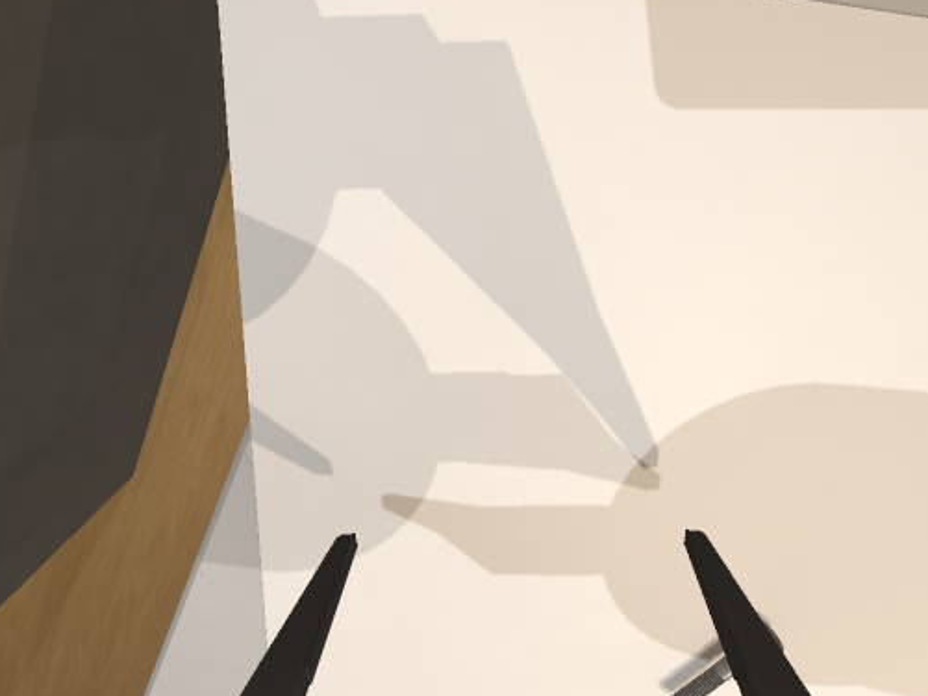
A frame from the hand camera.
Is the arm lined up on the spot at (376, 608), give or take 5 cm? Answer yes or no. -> No
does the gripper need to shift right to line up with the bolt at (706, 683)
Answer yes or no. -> Yes
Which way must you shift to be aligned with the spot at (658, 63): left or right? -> Right
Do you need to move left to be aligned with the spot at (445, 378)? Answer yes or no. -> Yes
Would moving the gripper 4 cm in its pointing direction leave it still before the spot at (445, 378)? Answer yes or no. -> No
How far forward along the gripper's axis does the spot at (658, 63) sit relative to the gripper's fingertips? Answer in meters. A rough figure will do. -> 0.02 m
